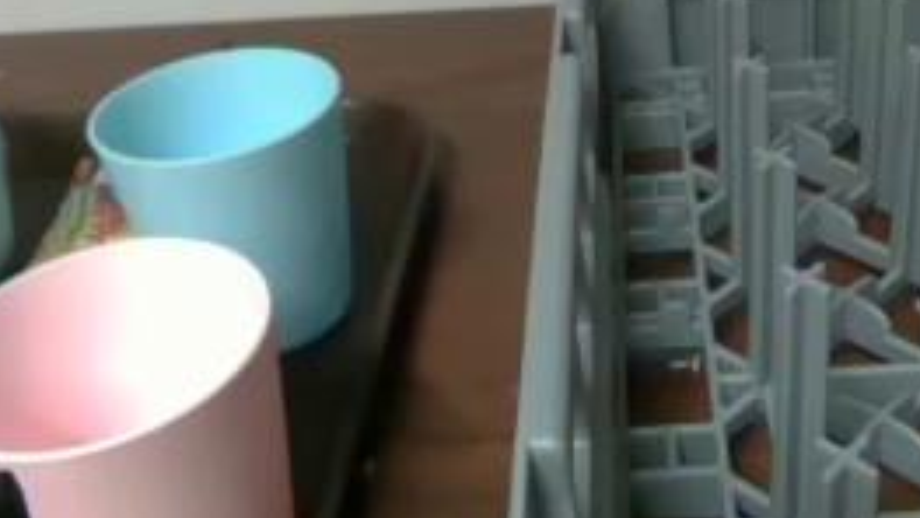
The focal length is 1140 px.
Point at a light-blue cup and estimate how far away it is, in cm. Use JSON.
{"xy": [190, 120], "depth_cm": 37.7}
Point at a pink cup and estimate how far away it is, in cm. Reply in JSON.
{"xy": [96, 383], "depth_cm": 29.0}
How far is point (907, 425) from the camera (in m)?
0.312
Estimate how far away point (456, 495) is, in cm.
32.4
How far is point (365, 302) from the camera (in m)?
0.395
